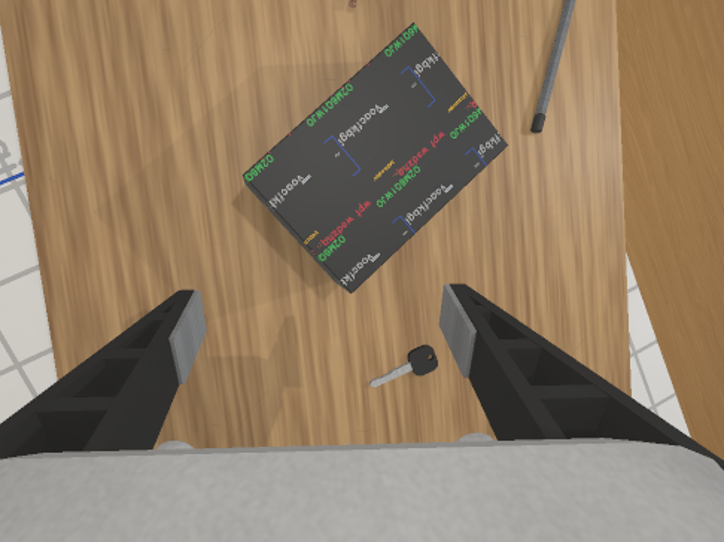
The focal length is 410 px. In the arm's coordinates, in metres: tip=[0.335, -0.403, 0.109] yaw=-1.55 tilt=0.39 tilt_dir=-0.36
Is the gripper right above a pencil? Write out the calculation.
Pencil: at (556, 51)
Going straight down, the gripper lands at: (282, 256)
Gap right in the picture ≈ 0.202 m
Gap up in the picture ≈ 0.143 m
Picture right, in the arm's axes = (cos(yaw), sin(yaw)) = (cos(-1.55), sin(-1.55)) = (0.021, -1.000)
Picture up, in the arm's axes = (-sin(yaw), cos(yaw)) = (1.000, 0.021)
Move = gap right × picture right + gap up × picture up = 0.202 × (0.021, -1.000) + 0.143 × (1.000, 0.021) = (0.147, -0.199) m
Goal = tip + move = (0.335, -0.403) + (0.147, -0.199) = (0.482, -0.602) m
Distance to move = √(0.147² + (-0.199)²) = 0.247 m
Lined up (within 0.02 m)? 0.247 ≥ 0.02, so no
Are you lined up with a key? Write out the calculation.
Key: at (414, 364)
Going straight down, the gripper lands at: (282, 256)
Gap right in the picture ≈ 0.093 m
Gap up in the picture ≈ -0.082 m
Picture right, in the arm's axes = (cos(yaw), sin(yaw)) = (cos(-1.55), sin(-1.55)) = (0.021, -1.000)
Picture up, in the arm's axes = (-sin(yaw), cos(yaw)) = (1.000, 0.021)
Move = gap right × picture right + gap up × picture up = 0.093 × (0.021, -1.000) + (-0.082) × (1.000, 0.021) = (-0.080, -0.095) m
Goal = tip + move = (0.335, -0.403) + (-0.080, -0.095) = (0.255, -0.498) m
Distance to move = √((-0.080)² + (-0.095)²) = 0.124 m
Lined up (within 0.02 m)? 0.124 ≥ 0.02, so no
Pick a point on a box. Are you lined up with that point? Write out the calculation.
Box: at (376, 160)
Going straight down, the gripper lands at: (282, 256)
Gap right in the picture ≈ 0.050 m
Gap up in the picture ≈ 0.057 m
Picture right, in the arm's axes = (cos(yaw), sin(yaw)) = (cos(-1.55), sin(-1.55)) = (0.021, -1.000)
Picture up, in the arm's axes = (-sin(yaw), cos(yaw)) = (1.000, 0.021)
Move = gap right × picture right + gap up × picture up = 0.050 × (0.021, -1.000) + 0.057 × (1.000, 0.021) = (0.058, -0.049) m
Goal = tip + move = (0.335, -0.403) + (0.058, -0.049) = (0.393, -0.452) m
Distance to move = √(0.058² + (-0.049)²) = 0.076 m
Lined up (within 0.02 m)? 0.076 ≥ 0.02, so no
